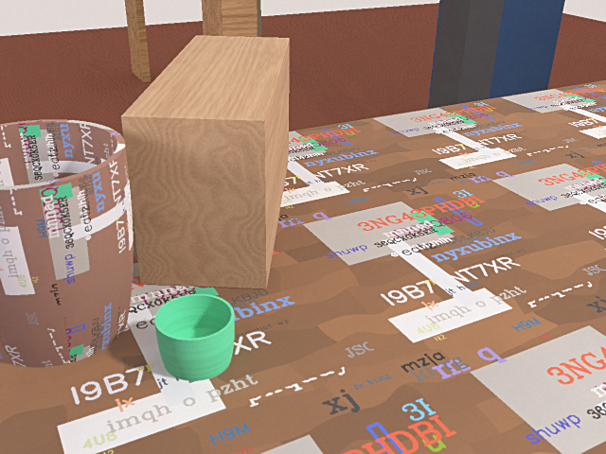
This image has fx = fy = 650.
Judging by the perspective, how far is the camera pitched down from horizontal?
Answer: about 28 deg
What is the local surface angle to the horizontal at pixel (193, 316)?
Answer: about 86 deg
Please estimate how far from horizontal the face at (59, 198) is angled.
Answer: about 90 deg
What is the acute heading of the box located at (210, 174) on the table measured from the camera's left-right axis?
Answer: about 87 deg
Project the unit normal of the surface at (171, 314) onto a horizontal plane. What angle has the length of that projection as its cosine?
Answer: about 1 deg
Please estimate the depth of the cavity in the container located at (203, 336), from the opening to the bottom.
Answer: about 0.7 inches
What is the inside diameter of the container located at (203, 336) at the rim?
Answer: about 1.3 inches
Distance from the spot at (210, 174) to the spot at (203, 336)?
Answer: about 3.2 inches
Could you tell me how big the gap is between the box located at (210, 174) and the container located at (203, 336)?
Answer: about 1.7 inches
